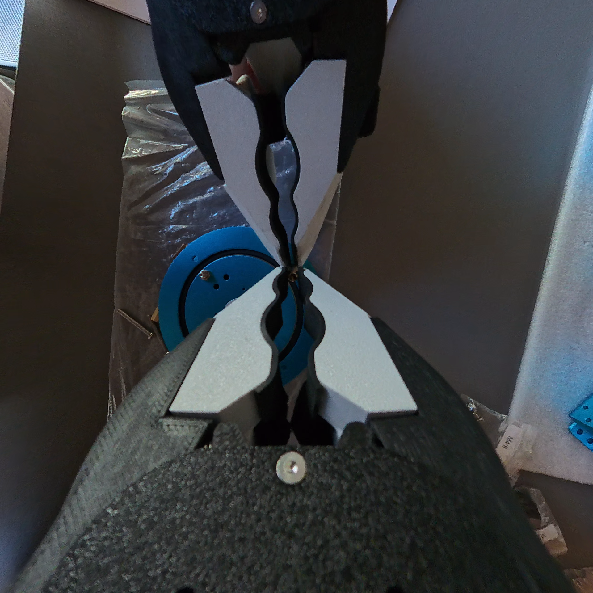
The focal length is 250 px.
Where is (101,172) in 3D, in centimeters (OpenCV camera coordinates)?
(-16.0, -10.2, 20.4)

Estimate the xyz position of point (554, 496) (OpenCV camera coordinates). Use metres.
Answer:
(0.197, 0.153, 0.190)

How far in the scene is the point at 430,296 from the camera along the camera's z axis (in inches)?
7.48

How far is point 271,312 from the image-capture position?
0.328 ft

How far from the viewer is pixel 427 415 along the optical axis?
0.06m

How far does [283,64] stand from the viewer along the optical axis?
11.4 centimetres

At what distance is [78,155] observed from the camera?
0.672 feet

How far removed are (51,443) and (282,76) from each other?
0.33 m

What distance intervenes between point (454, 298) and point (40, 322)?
1.126ft

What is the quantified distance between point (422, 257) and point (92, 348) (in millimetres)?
281

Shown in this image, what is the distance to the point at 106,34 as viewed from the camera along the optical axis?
19.7cm

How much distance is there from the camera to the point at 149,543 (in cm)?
4.1

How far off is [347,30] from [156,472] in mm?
147

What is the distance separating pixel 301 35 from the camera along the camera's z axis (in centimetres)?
9.4

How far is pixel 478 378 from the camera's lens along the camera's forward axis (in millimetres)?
190

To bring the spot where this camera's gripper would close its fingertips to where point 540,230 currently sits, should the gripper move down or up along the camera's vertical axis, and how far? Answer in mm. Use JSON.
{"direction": "up", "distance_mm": 33}

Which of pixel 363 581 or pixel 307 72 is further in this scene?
pixel 307 72

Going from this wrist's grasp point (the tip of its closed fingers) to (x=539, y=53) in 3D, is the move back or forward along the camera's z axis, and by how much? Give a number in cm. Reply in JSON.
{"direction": "forward", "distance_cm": 2.1}

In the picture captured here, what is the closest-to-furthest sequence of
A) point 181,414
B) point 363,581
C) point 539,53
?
1. point 363,581
2. point 181,414
3. point 539,53

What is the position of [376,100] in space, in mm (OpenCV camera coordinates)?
(38, -94, 120)

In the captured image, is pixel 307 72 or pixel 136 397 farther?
pixel 307 72

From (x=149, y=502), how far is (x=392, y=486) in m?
0.04

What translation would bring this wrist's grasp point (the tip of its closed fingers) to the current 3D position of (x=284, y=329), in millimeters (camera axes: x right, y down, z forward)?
(-7, 38, 23)

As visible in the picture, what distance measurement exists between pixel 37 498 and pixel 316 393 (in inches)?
12.81

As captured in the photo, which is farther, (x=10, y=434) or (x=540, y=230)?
(x=10, y=434)

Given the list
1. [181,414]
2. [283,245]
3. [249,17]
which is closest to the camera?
[181,414]

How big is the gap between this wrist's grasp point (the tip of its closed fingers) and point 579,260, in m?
0.20
